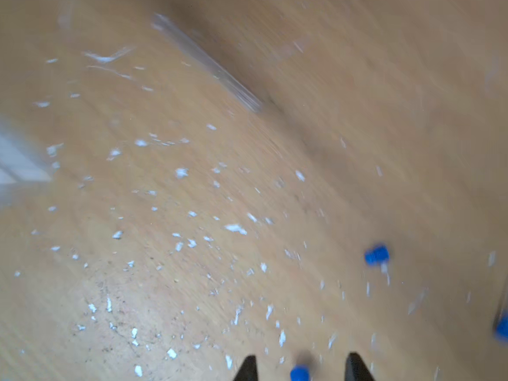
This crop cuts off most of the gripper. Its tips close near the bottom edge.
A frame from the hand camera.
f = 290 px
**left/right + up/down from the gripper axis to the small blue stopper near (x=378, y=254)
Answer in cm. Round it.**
The gripper should go 8 centimeters to the right and 8 centimeters down.

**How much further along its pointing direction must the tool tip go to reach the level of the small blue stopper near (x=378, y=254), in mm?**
Approx. 166 millimeters.

